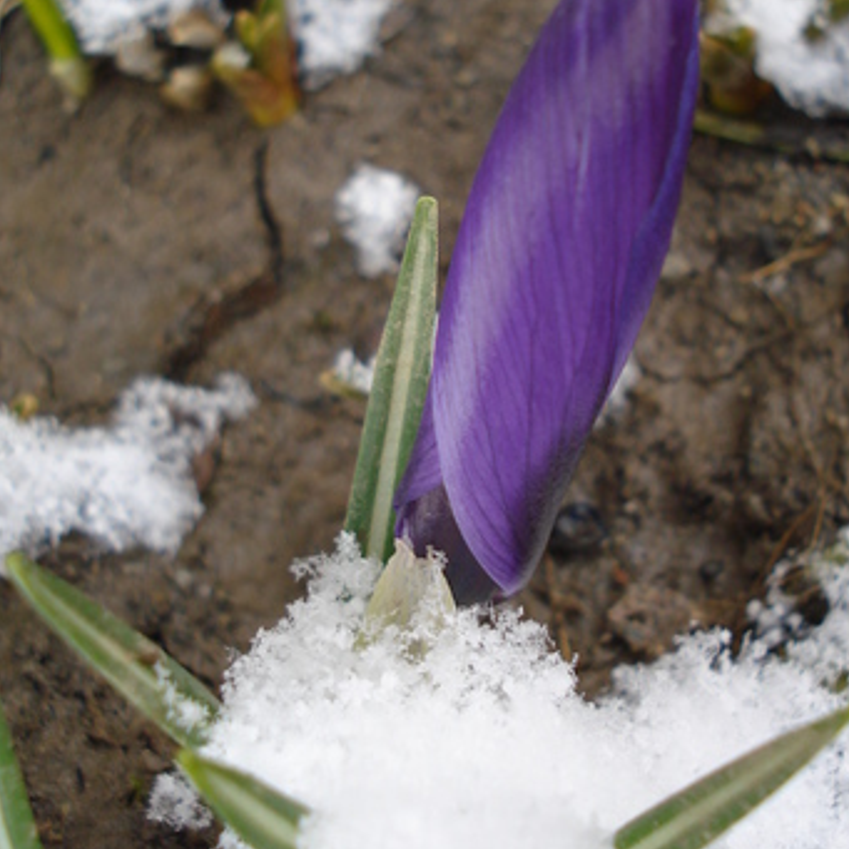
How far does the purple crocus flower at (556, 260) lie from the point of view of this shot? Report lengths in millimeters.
about 78 millimeters

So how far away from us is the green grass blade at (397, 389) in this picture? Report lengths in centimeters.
about 10 centimeters

